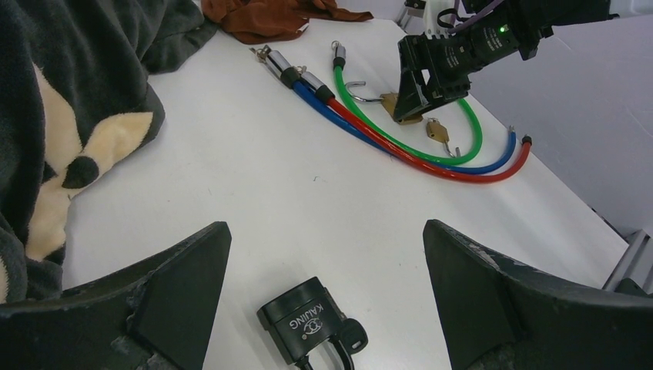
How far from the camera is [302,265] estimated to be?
12.52 inches

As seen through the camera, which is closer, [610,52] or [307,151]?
[307,151]

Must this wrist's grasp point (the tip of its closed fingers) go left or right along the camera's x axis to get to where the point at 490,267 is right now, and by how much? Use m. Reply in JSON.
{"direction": "right", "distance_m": 0.045}

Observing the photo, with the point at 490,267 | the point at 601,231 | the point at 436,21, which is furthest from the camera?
the point at 601,231

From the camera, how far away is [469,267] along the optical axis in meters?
0.10

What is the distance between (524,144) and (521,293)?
687mm

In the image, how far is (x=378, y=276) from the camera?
13.52 inches

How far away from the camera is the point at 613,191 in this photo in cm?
65.6

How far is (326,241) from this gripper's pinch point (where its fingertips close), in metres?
0.20

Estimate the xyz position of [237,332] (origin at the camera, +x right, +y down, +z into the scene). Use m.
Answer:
(-0.074, 0.115, 0.261)

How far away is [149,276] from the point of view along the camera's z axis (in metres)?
0.09

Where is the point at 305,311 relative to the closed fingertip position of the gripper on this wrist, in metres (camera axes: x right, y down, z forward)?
(-0.019, 0.080, 0.114)

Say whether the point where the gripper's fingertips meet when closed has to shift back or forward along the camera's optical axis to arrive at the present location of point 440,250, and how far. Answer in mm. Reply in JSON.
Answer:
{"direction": "back", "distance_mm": 23}

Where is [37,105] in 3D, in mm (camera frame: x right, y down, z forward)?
(-179, -49, 200)

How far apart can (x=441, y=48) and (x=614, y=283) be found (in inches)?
17.04

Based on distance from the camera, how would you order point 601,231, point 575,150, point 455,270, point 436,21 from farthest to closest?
point 575,150 → point 601,231 → point 436,21 → point 455,270

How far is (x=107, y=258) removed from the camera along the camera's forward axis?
258mm

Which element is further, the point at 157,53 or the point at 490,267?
the point at 157,53

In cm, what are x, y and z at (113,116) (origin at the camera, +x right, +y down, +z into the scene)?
(-18.7, -6.0, 28.3)

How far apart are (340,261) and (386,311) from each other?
0.06 meters

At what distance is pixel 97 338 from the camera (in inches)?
2.50

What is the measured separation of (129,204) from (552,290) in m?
0.31

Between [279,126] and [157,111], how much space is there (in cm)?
14.6

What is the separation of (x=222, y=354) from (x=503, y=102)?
2.546 feet

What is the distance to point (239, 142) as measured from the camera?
0.39m

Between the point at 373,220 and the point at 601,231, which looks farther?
the point at 601,231

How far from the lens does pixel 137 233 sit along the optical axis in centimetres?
27.8
